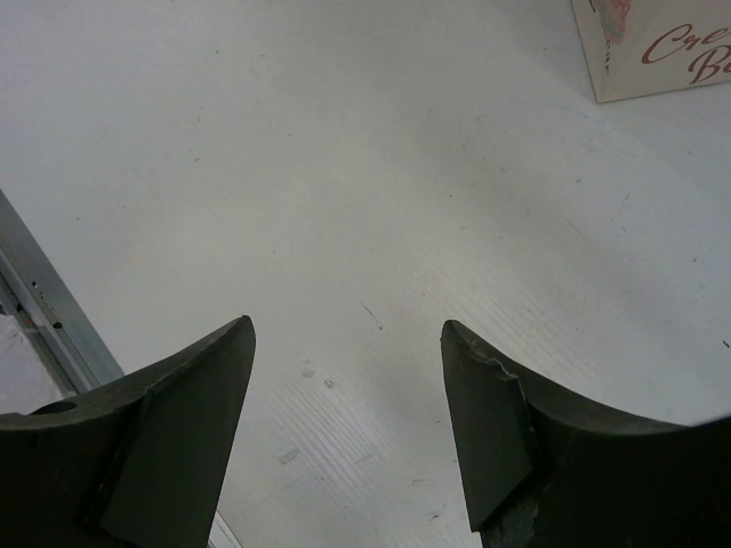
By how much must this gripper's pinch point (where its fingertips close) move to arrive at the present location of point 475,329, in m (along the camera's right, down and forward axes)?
(0.074, 0.013, 0.128)

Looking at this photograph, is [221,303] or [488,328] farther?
[221,303]

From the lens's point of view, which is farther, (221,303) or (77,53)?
(77,53)

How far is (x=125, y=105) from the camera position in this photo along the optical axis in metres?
0.347

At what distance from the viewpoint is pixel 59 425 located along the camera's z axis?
60 millimetres

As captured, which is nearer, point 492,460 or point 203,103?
point 492,460

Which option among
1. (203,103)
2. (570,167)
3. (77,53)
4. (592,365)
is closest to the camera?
(592,365)

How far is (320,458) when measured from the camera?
27.7cm

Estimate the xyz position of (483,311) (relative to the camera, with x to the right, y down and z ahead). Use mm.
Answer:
(73, 19, 278)

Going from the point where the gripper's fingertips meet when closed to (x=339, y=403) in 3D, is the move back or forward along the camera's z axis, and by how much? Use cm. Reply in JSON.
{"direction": "forward", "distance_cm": 13.1}

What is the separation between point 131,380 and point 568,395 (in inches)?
3.44

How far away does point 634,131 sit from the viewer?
0.285 metres

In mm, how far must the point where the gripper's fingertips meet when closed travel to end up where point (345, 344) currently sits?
140

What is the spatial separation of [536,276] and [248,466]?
0.217 metres

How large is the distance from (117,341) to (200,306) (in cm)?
6.6

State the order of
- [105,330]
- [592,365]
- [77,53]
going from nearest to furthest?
[592,365] → [105,330] → [77,53]

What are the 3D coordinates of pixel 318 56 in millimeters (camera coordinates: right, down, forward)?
(-35, -166, 329)

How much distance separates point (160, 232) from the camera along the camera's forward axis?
322 mm

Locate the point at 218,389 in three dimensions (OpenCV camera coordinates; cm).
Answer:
(-3.8, 2.8, 11.5)

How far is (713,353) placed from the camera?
0.255 metres

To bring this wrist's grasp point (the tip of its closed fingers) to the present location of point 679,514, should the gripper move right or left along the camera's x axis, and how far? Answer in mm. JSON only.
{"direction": "right", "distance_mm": 37}

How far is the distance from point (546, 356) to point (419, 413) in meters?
0.084

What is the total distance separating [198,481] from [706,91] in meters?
0.356

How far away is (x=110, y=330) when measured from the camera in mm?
314

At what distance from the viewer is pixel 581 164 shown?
0.286 meters

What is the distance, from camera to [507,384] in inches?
3.52

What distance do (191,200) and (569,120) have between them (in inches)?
10.49
